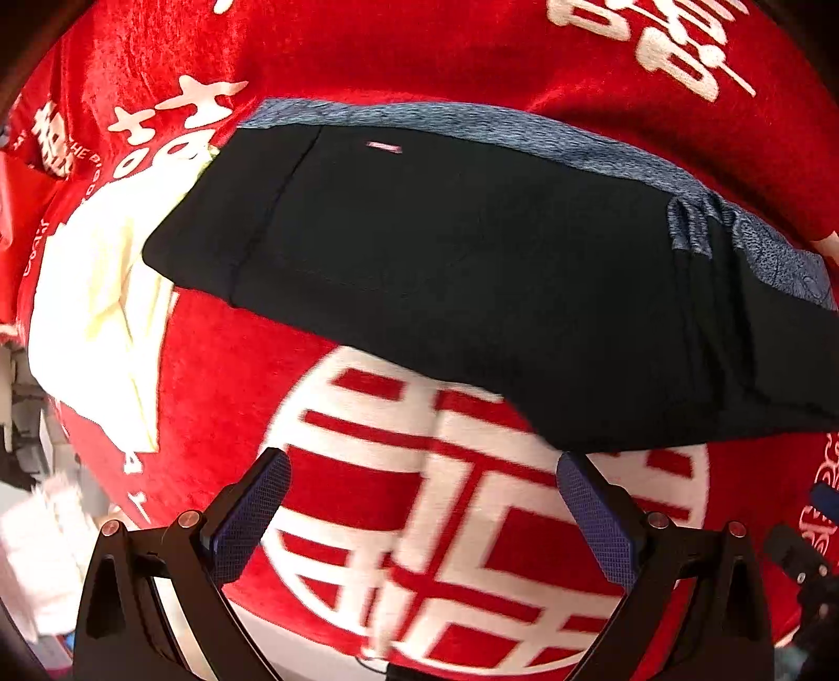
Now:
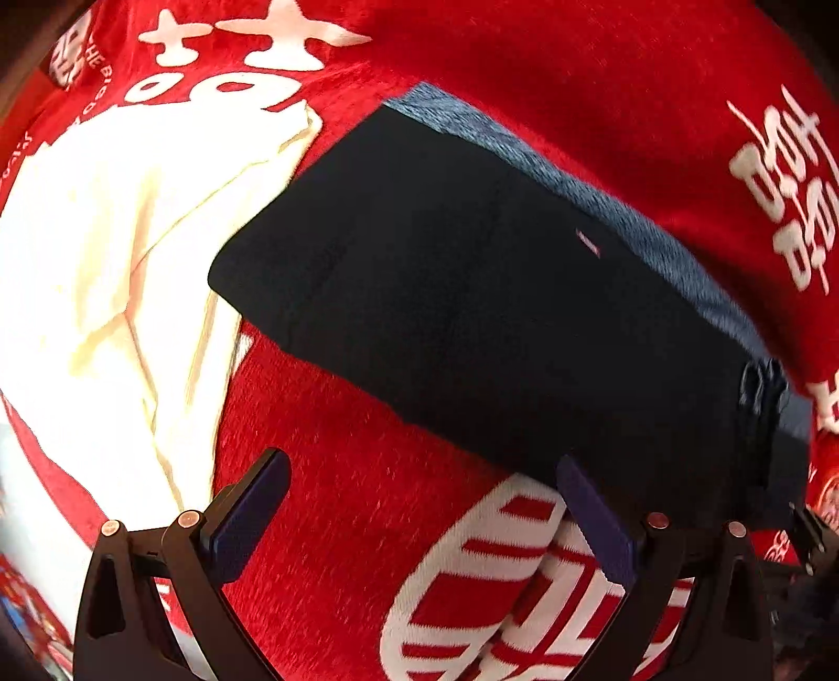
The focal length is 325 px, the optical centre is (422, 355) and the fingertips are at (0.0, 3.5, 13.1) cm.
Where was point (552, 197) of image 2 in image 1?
[339, 129]
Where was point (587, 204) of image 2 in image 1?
[369, 119]
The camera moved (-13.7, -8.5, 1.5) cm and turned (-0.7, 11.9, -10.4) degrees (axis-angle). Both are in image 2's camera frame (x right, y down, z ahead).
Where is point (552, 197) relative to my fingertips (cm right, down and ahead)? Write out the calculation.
Match in image 1: (339, 129)
Lens distortion: too large to triangulate
Depth ~ 16.2 cm
Right of the camera ~ 7.6 cm
Down from the camera ~ -9.2 cm
From the fingertips = (right, down, depth) - fingertips = (7.6, -9.2, 16.2) - (0.0, 3.5, 13.1) = (7.6, -12.7, 3.1) cm
Between the fingers? no
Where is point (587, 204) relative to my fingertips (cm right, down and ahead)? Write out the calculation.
Match in image 1: (369, 119)
Lens distortion: too large to triangulate
Depth ~ 16.3 cm
Right of the camera ~ 10.0 cm
Down from the camera ~ -9.2 cm
From the fingertips = (right, down, depth) - fingertips = (10.0, -9.2, 16.3) - (0.0, 3.5, 13.1) = (10.0, -12.7, 3.2) cm
Between the fingers? no
